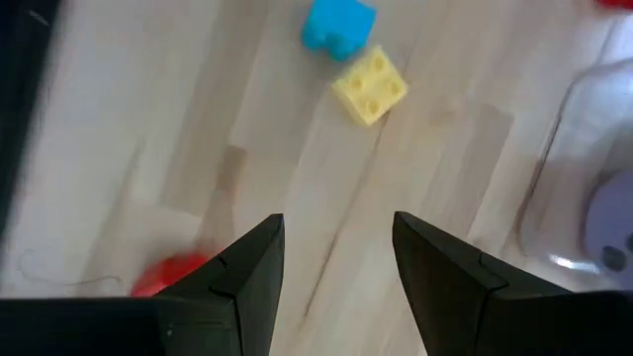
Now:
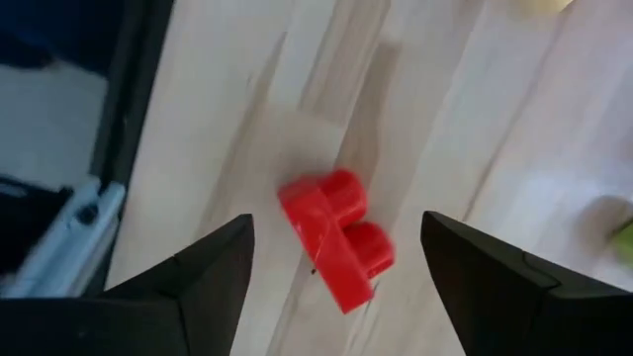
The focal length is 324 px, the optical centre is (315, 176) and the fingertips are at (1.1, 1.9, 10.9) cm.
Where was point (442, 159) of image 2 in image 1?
[291, 239]
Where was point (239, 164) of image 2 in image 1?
[106, 251]
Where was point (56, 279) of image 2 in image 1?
out of view
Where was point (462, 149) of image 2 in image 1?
[308, 230]
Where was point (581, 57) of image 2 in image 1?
[399, 156]
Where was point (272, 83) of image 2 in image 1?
[132, 186]
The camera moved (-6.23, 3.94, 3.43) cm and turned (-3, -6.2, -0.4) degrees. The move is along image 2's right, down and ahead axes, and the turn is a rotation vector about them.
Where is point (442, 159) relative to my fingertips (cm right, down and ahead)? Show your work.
Same point in image 1: (291, 239)
Lens distortion: small
With the camera's turn undone = (291, 239) rotated by (3, 6.2, 0.4) degrees = (326, 221)
Shift in x = 326 - 442 = -116 px
Pixels from centre = 326 - 315 = 11 px
Depth = (focal length * move right - pixels from centre * move ahead) / shift = (324 * (-6.23) - 11 * 3.43) / (-116) = (-2018.52 - 37.73) / (-116) = -2056.25 / (-116) = 17.7 cm
Right of the camera = (x - centre x) * depth / focal length = (442 - 315) * 17.7 / 324 = 6.9 cm
Down from the camera = (y - centre y) * depth / focal length = (159 - 176) * 17.7 / 324 = -0.9 cm
Offset = (right, down, depth) - fingertips = (6.9, -0.9, 17.7) - (1.1, 1.9, 10.9) = (5.8, -2.8, 6.8) cm
Would the fingertips close on that exact spot? no
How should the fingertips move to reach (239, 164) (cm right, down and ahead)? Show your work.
Same point in image 1: (106, 251)
Lens distortion: small
With the camera's turn undone = (106, 251) rotated by (3, 6.2, 0.4) degrees = (154, 228)
Shift in x = 154 - 239 = -85 px
Pixels from centre = 154 - 315 = -161 px
Depth = (focal length * move right - pixels from centre * move ahead) / shift = (324 * (-6.23) - (-161) * 3.43) / (-85) = (-2018.52 - (-552.23)) / (-85) = -1466.29 / (-85) = 17.3 cm
Right of the camera = (x - centre x) * depth / focal length = (239 - 315) * 17.3 / 324 = -4.1 cm
Down from the camera = (y - centre y) * depth / focal length = (164 - 176) * 17.3 / 324 = -0.6 cm
Offset = (right, down, depth) - fingertips = (-4.1, -0.6, 17.3) - (1.1, 1.9, 10.9) = (-5.2, -2.5, 6.4) cm
Would the fingertips close on that exact spot? no
